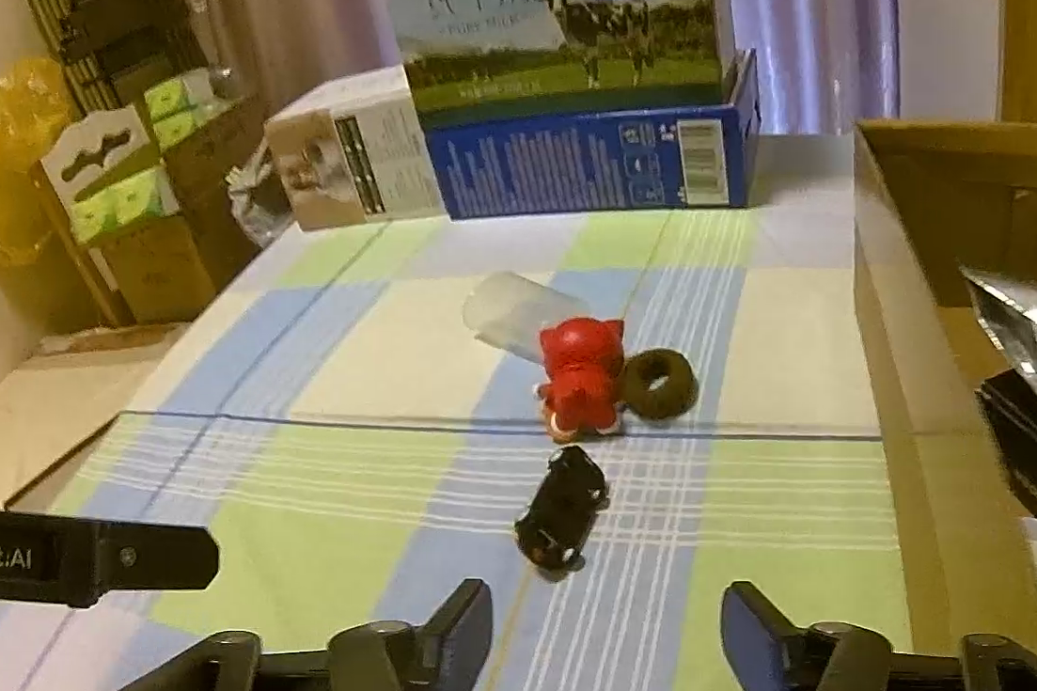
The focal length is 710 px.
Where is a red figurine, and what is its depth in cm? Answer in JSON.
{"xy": [583, 352], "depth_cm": 38.5}
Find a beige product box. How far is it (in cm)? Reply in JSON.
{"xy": [348, 144], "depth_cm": 59.6}
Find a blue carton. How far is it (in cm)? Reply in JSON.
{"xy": [692, 152], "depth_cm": 53.0}
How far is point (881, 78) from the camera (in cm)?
123.9
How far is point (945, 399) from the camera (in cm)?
19.5
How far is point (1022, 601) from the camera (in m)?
0.129
